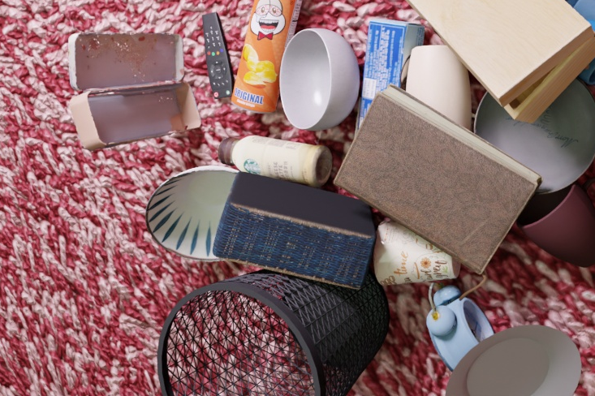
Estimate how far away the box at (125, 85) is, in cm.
101.9
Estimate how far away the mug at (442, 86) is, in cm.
91.5
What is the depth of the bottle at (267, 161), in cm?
103.4
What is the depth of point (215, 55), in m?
1.080
